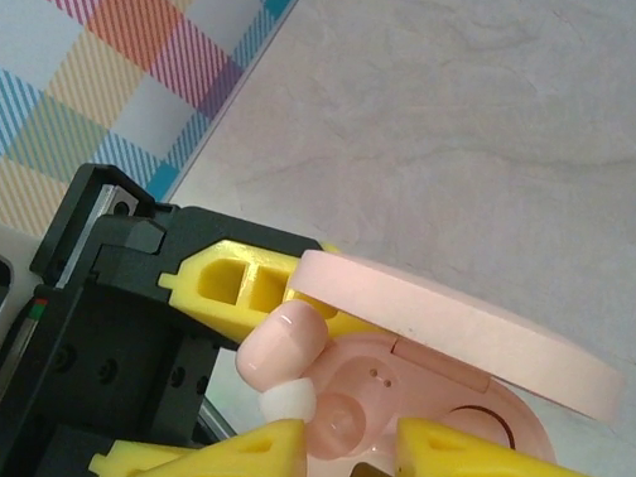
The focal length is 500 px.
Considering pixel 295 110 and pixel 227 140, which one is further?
pixel 227 140

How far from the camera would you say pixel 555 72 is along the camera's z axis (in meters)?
0.42

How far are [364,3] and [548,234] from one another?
1.180 ft

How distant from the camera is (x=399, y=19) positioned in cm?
54.4

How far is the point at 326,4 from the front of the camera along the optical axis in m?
0.62

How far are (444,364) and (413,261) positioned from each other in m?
0.34

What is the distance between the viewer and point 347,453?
103mm

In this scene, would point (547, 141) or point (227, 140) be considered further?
point (227, 140)

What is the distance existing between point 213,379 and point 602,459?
361 millimetres

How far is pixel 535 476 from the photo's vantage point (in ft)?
0.21

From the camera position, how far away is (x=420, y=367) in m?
0.10

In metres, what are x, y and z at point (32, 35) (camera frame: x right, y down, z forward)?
(-0.305, -0.216, 0.550)

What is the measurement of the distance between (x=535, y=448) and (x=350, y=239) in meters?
0.39

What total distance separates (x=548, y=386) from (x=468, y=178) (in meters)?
0.39

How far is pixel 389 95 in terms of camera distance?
517mm

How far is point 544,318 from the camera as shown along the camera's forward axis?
1.191ft

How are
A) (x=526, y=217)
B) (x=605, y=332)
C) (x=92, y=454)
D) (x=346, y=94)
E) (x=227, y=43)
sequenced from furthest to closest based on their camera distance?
1. (x=227, y=43)
2. (x=346, y=94)
3. (x=526, y=217)
4. (x=605, y=332)
5. (x=92, y=454)

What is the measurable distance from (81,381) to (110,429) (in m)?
0.02

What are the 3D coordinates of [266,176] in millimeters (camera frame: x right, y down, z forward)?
(-58, -71, 575)

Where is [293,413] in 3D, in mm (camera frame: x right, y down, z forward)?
(-5, 35, 99)

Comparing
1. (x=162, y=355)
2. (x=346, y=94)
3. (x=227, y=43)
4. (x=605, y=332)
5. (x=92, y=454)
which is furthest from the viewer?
(x=227, y=43)

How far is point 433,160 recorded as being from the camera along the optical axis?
18.17 inches

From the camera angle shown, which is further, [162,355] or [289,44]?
[289,44]
